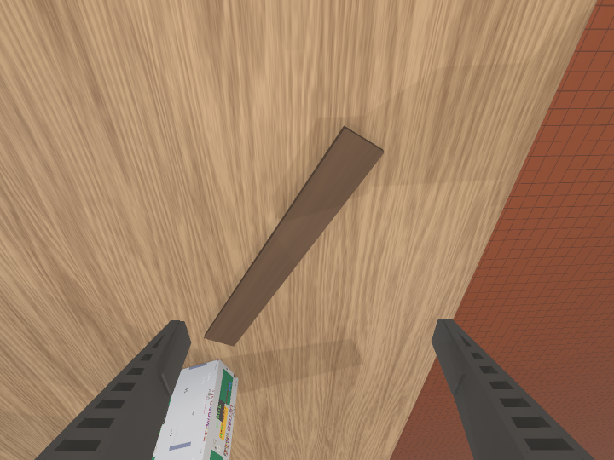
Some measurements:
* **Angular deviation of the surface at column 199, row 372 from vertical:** 0°
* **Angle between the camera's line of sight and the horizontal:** 53°
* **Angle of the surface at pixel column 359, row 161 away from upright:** 90°
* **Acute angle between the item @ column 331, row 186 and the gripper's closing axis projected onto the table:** 58°
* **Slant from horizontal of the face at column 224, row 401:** 90°
